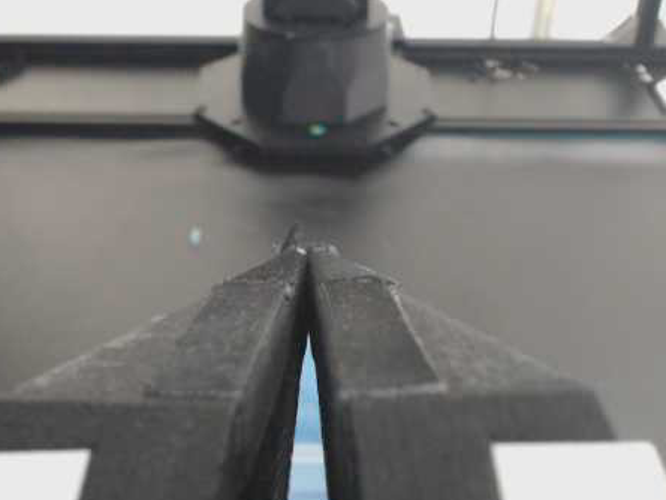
**Question:** Could you check which is nearer to the camera, the spot at pixel x=621, y=342 or the spot at pixel x=24, y=54?
**Answer:** the spot at pixel x=621, y=342

**Question:** how far the spot at pixel x=66, y=303 from the spot at pixel x=449, y=57
**Answer:** 20.8 in

**Question:** Please report the distance between the lens and the spot at pixel x=53, y=331.
**Answer:** 23.0 in

**Question:** Distance from camera to the spot at pixel x=594, y=334: does it exceed 29 in?
**Answer:** no

**Question:** Has the spot at pixel x=89, y=56 got more than 85 in of space between it and the camera?
**Answer:** no

**Question:** Depth of the spot at pixel x=449, y=57 from the viewer?
**Answer:** 38.7 in

**Question:** How far is the spot at pixel x=66, y=303 from me, looking through this camera?
**Answer:** 24.0 in

